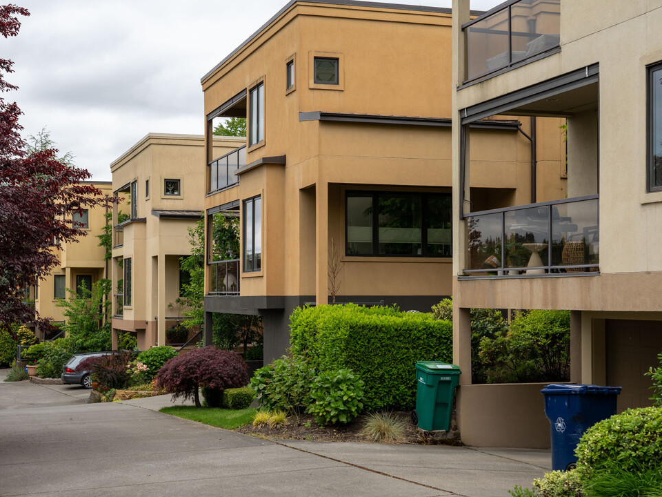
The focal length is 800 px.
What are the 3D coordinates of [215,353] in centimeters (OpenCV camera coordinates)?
(-290, 262, 1989)

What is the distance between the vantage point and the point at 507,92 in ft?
42.7

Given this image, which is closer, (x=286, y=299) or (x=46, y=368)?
(x=286, y=299)

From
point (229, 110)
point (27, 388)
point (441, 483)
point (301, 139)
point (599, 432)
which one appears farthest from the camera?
point (27, 388)

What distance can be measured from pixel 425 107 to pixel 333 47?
2674mm

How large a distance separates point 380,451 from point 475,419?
2.47 m

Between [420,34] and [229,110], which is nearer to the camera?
[420,34]

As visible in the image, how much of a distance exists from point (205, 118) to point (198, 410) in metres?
10.9

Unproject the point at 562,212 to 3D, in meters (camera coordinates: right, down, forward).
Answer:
(3.44, -0.53, 11.91)

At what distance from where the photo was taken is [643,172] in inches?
402

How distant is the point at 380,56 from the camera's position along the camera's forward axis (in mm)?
19338

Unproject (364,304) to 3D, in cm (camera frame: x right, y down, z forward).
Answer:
(79, 132, 1874)

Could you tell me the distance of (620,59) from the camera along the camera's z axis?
1070 cm

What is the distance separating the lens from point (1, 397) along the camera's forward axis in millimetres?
29980

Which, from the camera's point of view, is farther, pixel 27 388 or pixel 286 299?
pixel 27 388

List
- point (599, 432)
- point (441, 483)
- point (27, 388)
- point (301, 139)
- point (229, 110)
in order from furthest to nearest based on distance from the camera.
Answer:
point (27, 388)
point (229, 110)
point (301, 139)
point (441, 483)
point (599, 432)

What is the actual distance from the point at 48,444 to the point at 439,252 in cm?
1027

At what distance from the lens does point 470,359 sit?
557 inches

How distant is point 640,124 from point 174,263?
1039 inches

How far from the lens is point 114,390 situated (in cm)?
2583

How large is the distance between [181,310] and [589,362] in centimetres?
2200

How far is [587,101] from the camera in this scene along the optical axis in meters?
13.8

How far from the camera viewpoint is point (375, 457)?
11584 mm
